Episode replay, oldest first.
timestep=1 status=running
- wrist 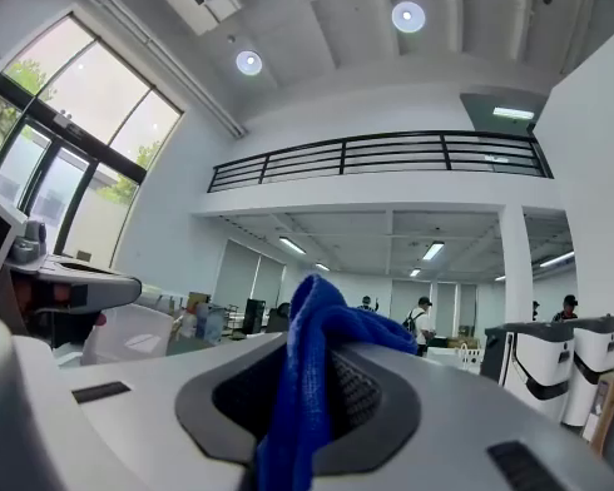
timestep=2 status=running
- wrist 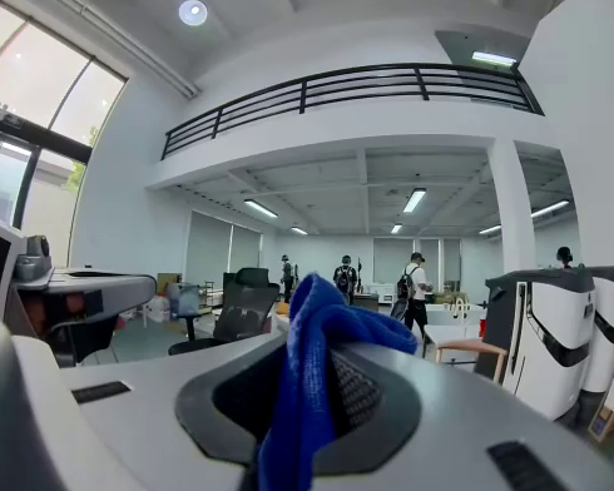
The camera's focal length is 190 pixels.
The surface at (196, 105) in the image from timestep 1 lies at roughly 3.53 meters from the camera.
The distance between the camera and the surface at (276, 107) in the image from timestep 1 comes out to 3.99 meters.
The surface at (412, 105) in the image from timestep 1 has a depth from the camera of 2.67 meters.
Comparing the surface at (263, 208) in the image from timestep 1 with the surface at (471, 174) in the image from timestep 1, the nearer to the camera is the surface at (471, 174) in the image from timestep 1.
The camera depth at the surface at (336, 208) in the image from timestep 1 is 2.60 meters.
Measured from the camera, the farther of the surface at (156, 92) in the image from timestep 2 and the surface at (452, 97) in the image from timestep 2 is the surface at (156, 92) in the image from timestep 2.
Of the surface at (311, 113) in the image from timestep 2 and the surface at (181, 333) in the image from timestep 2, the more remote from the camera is the surface at (181, 333) in the image from timestep 2.
